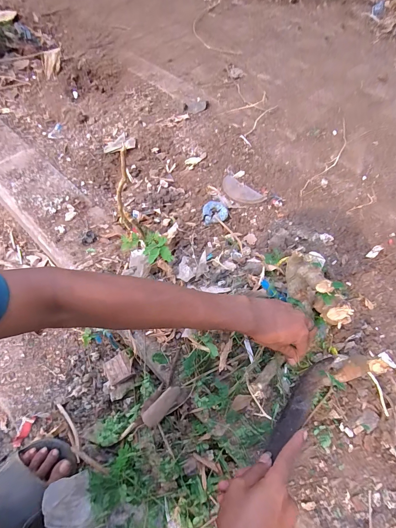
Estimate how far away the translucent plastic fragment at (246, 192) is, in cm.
71.0
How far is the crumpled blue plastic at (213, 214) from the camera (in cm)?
65.8
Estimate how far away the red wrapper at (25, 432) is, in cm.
51.6
